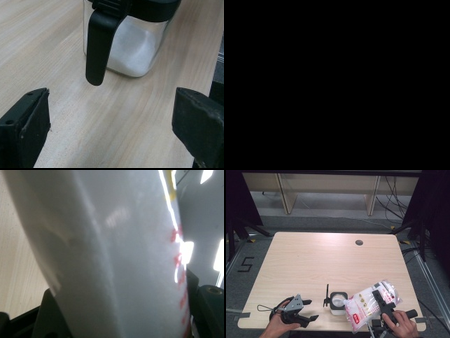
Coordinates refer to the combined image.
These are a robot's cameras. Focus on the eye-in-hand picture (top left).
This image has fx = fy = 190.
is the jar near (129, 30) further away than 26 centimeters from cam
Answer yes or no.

No.

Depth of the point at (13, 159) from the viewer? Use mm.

Approximately 63 millimeters.

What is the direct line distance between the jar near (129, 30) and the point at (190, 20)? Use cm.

It comes to 15.5 centimeters.

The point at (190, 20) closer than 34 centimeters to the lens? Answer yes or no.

Yes.

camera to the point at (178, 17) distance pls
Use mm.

266 millimeters.

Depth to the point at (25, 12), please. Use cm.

Somewhere near 23.8 centimeters.

